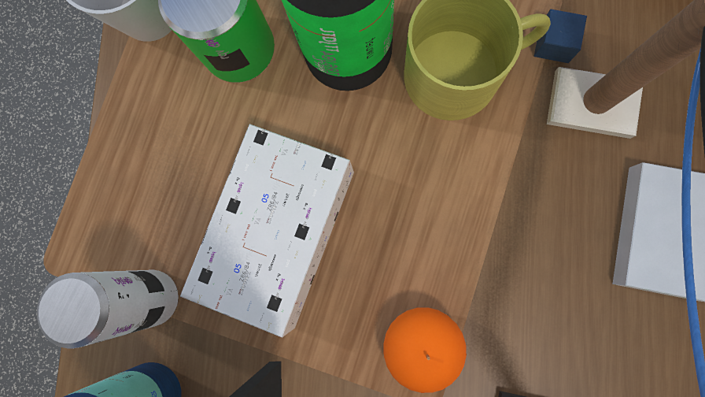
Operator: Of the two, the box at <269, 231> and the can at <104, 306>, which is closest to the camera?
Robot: the can
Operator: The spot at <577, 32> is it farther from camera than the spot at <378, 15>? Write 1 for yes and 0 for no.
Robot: 1
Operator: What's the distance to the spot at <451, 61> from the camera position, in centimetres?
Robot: approx. 50.5 centimeters
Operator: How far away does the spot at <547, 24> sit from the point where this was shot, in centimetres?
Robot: approx. 43.8 centimeters
